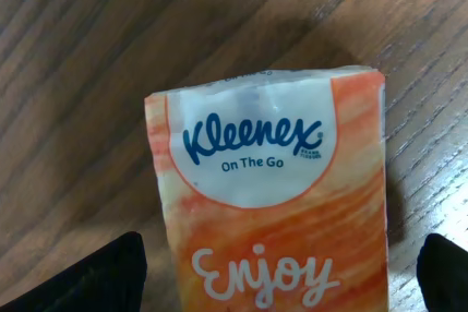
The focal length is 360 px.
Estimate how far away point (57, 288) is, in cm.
6.5
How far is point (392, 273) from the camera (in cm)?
10.8
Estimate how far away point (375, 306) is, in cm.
7.8
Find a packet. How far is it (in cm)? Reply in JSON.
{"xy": [267, 144], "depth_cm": 6.9}
